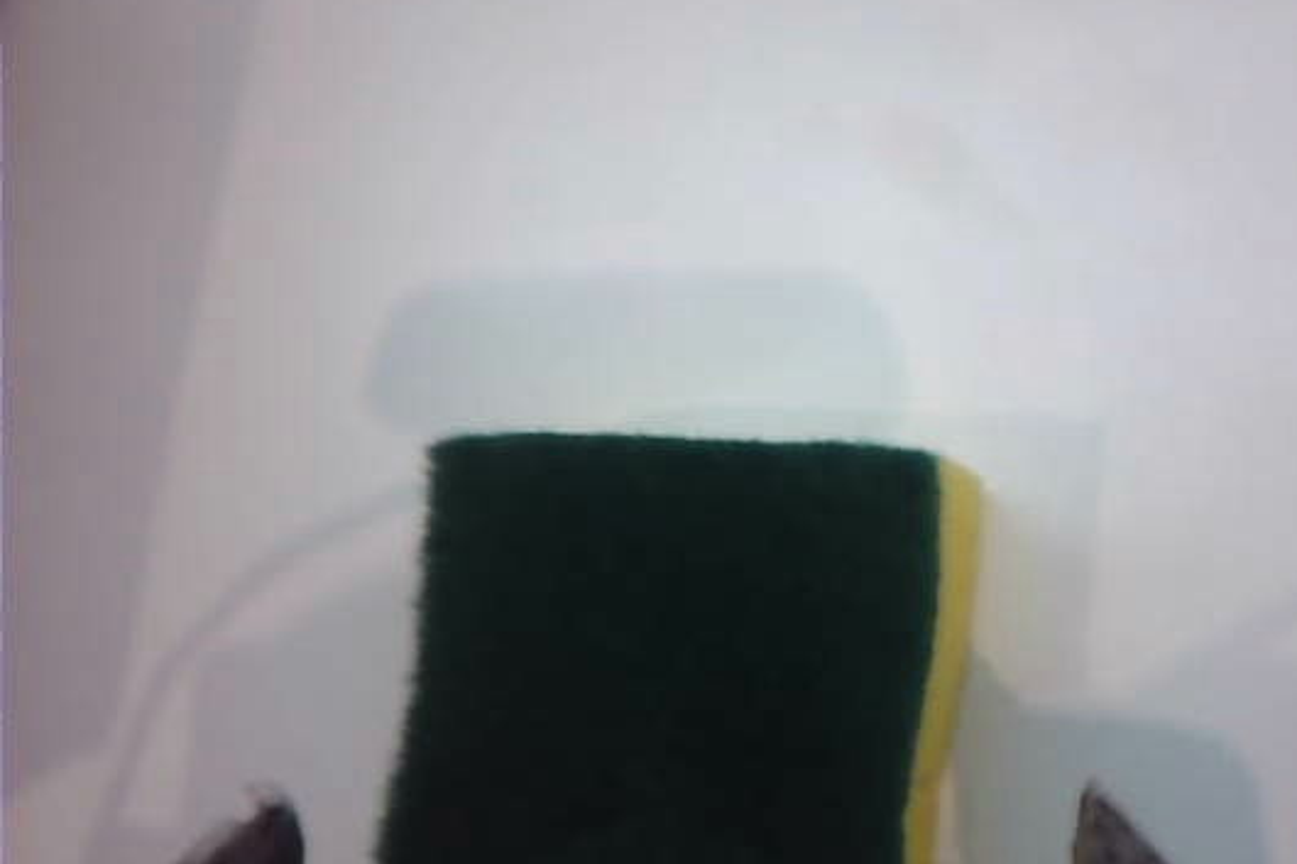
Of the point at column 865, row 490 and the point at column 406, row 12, the point at column 406, row 12 is lower.
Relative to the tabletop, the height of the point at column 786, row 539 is 3.0 centimeters.
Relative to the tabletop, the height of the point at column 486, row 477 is 3.0 centimeters.
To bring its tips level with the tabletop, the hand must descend 6.2 centimeters.
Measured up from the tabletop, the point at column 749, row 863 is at 2.9 centimeters.
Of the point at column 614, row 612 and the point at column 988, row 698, the point at column 988, row 698 is lower.
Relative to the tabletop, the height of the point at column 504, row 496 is 3.0 centimeters.
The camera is 15.6 centimeters above the tabletop.
